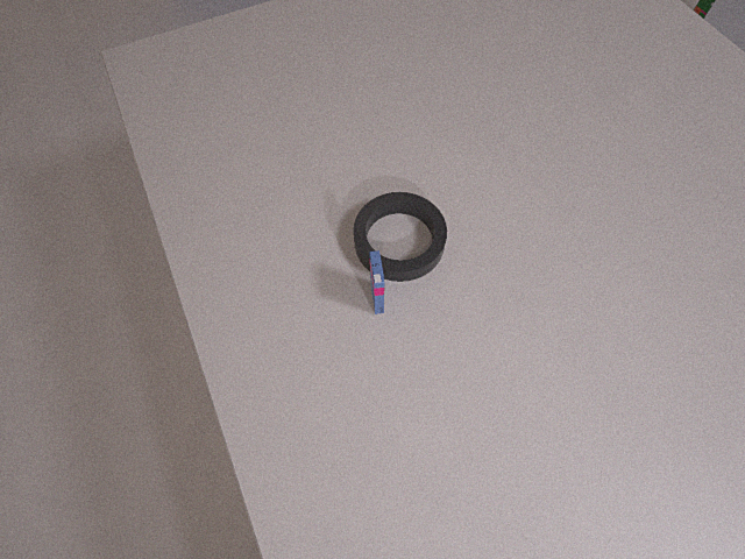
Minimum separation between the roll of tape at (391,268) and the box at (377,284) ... 0.3 inches
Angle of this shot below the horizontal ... 63°
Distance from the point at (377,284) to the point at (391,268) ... 2.6 inches
